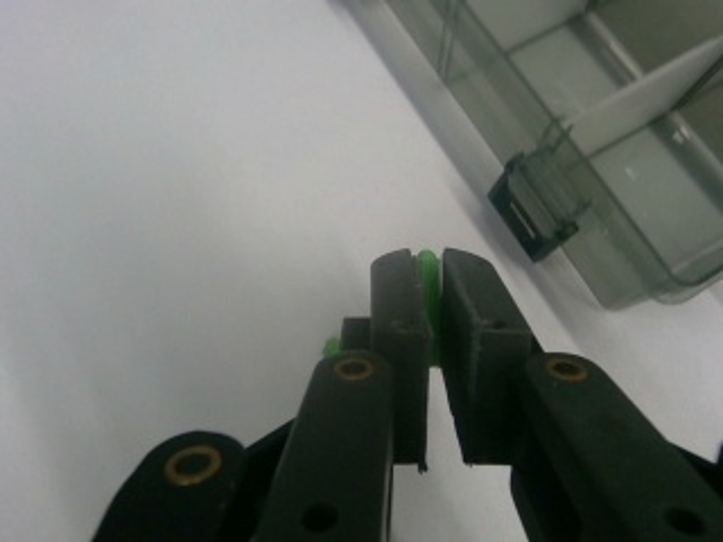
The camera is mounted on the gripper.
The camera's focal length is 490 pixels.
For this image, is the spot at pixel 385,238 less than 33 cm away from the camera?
Yes.
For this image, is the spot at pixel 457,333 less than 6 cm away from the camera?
No.
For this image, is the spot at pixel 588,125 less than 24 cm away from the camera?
Yes.
